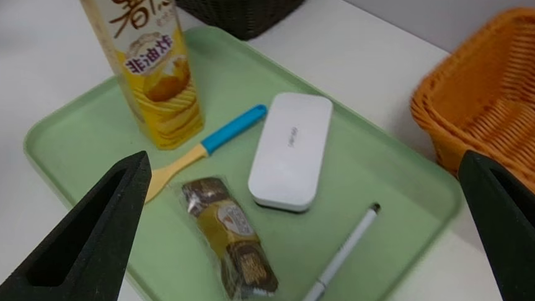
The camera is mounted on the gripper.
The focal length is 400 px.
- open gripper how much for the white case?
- 6.0 centimetres
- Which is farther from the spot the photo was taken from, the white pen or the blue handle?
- the blue handle
